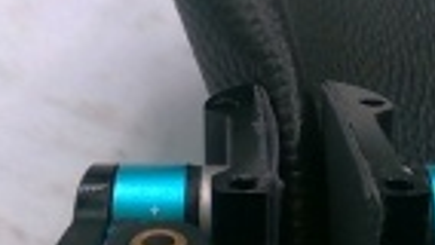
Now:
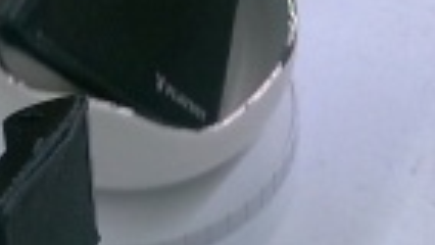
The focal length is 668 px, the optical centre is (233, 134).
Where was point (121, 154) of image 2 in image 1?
out of view
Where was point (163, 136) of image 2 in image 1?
out of view
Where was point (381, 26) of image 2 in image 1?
out of view
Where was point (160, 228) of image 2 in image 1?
out of view
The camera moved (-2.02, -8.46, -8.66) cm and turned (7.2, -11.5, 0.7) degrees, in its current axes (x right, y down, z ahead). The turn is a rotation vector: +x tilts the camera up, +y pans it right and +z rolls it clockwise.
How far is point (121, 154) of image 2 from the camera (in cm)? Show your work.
In image 1: out of view, so can't triangulate
Depth ≈ 23.9 cm
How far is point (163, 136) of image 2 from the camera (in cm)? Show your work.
In image 1: out of view, so can't triangulate
Depth ≈ 22.9 cm
